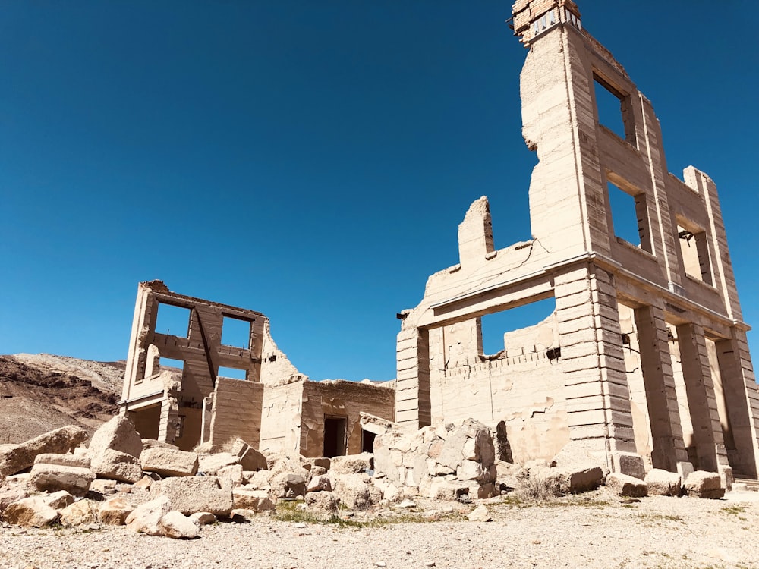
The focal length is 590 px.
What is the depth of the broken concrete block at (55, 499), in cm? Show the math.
Edge pixels: (45, 503), (72, 496)
Real span: about 29.2 cm
Span in pixels = sqrt((72 - 45)^2 + (503 - 496)^2) = 28 px
Distance from the camera = focal length * real span / span in pixels = 590 * 29.2 / 28 = 615.3 cm
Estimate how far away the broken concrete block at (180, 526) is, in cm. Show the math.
Edge pixels: (160, 525), (199, 525)
Real span: about 34.5 cm
Span in pixels = 199 - 160 = 39 px
Distance from the camera = focal length * real span / span in pixels = 590 * 34.5 / 39 = 521.9 cm
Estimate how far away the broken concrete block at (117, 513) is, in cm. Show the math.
Edge pixels: (98, 510), (133, 510)
Real span: about 33.9 cm
Span in pixels = 133 - 98 = 35 px
Distance from the camera = focal length * real span / span in pixels = 590 * 33.9 / 35 = 571.5 cm
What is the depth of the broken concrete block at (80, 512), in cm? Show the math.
Edge pixels: (59, 512), (96, 512)
Real span: about 36.0 cm
Span in pixels = 96 - 59 = 37 px
Distance from the camera = focal length * real span / span in pixels = 590 * 36.0 / 37 = 574.1 cm
